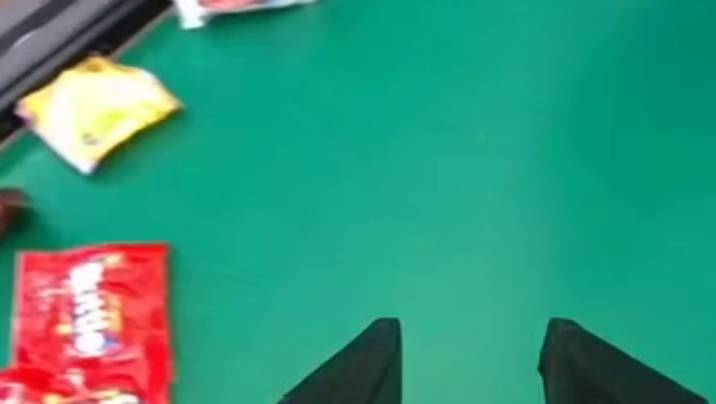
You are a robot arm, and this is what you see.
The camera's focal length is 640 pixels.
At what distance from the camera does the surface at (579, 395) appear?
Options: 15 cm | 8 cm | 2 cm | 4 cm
8 cm
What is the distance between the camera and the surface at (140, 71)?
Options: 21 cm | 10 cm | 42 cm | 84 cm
42 cm
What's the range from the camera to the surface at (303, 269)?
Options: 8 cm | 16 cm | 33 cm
33 cm
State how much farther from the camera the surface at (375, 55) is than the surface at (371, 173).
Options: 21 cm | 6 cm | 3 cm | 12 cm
6 cm
